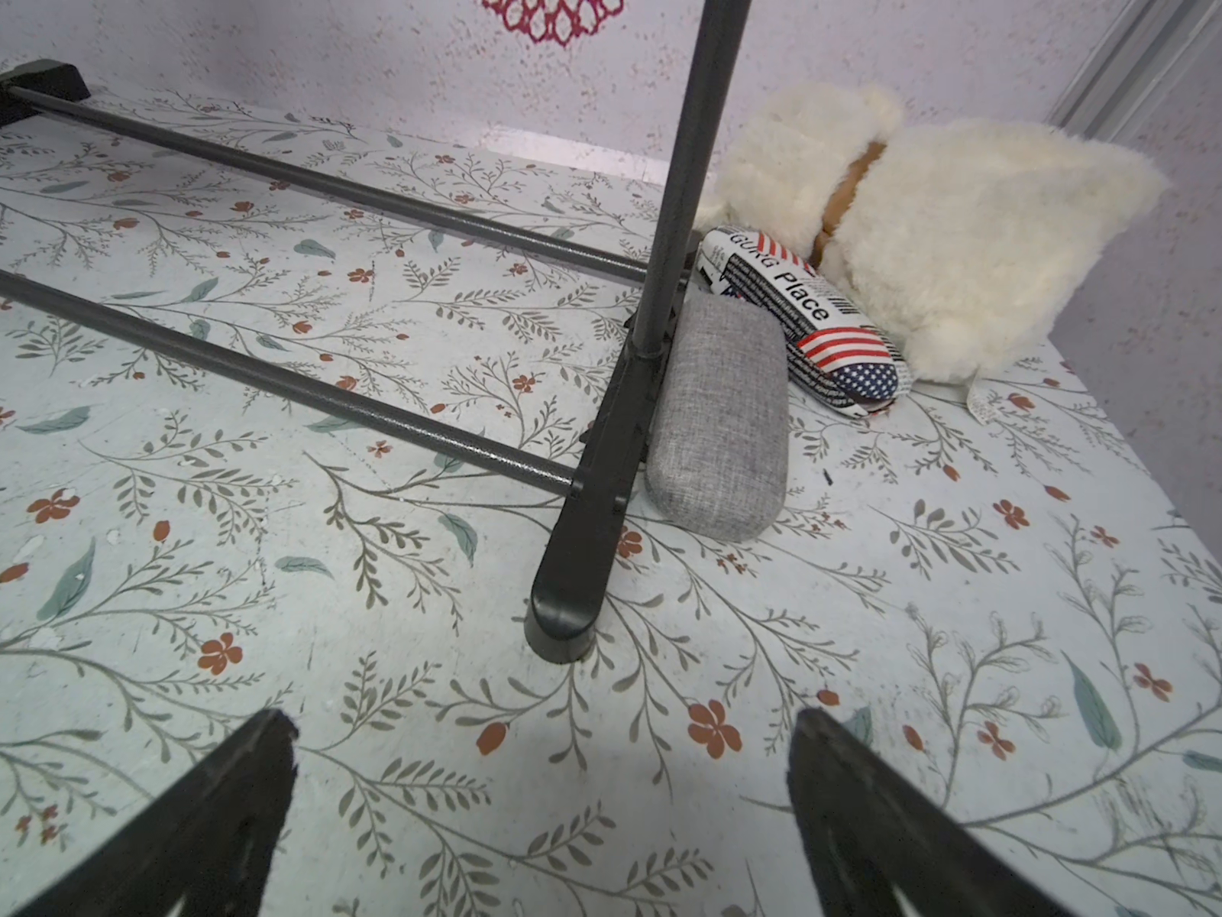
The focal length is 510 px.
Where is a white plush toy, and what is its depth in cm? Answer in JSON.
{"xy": [956, 224], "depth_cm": 28.0}
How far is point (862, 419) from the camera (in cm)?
30.2
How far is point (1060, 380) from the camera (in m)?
0.347
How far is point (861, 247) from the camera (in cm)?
31.3
